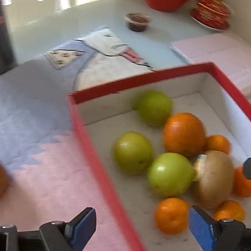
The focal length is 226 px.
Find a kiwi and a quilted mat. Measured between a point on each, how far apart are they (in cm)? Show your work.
Kiwi: at (214, 178), depth ≈ 23.9 cm
Quilted mat: at (15, 126), depth ≈ 27.4 cm
Gap across the image ≈ 26.3 cm
Depth gap = 27.4 - 23.9 = 3.5 cm
Distance = √(gap across the image² + depth gap²) = √(26.3² + 3.5²) = 26.5 cm
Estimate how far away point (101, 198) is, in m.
0.25
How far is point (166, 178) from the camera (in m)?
0.23
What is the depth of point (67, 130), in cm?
28.6
